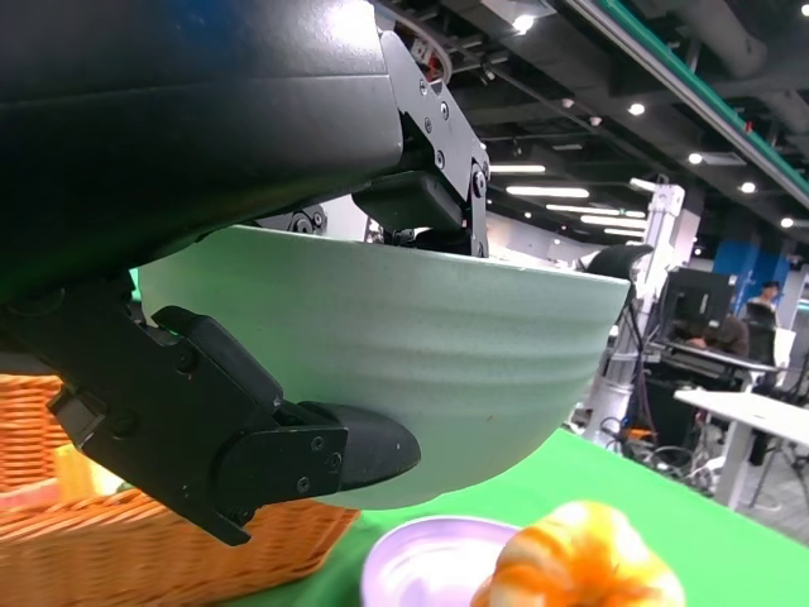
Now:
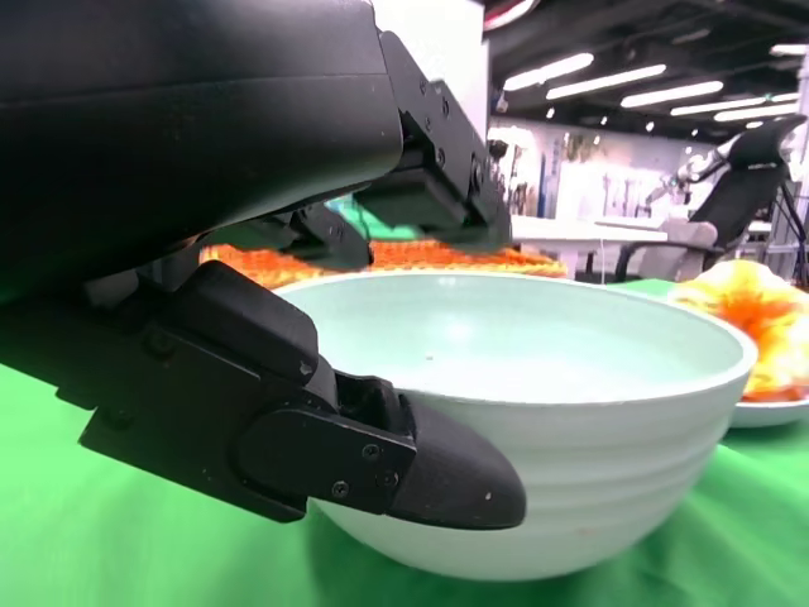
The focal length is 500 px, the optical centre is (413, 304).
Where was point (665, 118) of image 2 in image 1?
[541, 210]
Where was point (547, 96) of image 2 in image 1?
hidden
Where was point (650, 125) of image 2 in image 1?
[528, 214]
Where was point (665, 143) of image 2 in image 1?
[538, 232]
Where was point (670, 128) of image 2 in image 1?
[544, 219]
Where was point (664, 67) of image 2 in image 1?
[543, 167]
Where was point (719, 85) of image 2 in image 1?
[586, 193]
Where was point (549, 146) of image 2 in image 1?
hidden
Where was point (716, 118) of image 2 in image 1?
[581, 219]
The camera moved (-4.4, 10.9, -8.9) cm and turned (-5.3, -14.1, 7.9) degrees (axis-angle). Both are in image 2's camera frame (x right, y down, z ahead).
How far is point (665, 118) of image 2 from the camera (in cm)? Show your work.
In image 1: (541, 210)
Lens distortion: small
Corrected for the turn = (541, 210) rotated by (5.3, 14.1, -7.9) degrees = (669, 121)
Shift in x = 669 − 665 = 4 px, too small to triangulate
Depth by eye ≈ 552.1 cm
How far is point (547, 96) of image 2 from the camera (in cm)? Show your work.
In image 1: hidden, so can't triangulate
Depth by eye ≈ 571.5 cm
